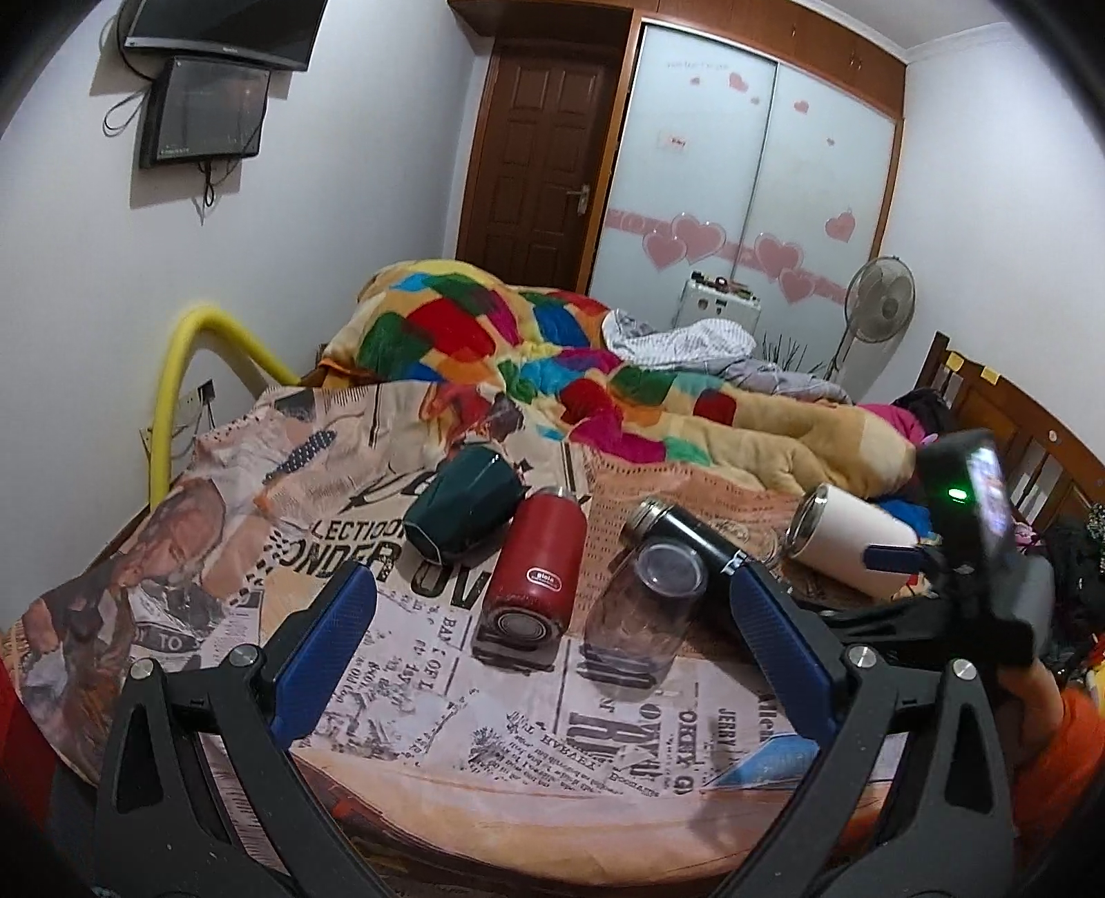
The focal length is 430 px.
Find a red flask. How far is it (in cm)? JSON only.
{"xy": [536, 577], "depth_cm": 25.9}
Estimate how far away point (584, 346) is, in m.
1.038
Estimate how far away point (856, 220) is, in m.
1.569
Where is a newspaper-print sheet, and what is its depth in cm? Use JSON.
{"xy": [443, 698], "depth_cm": 23.1}
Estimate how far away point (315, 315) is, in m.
1.460
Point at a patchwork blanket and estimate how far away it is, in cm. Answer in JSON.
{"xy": [553, 360], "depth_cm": 90.1}
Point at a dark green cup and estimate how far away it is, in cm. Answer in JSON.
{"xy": [460, 505], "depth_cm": 30.7}
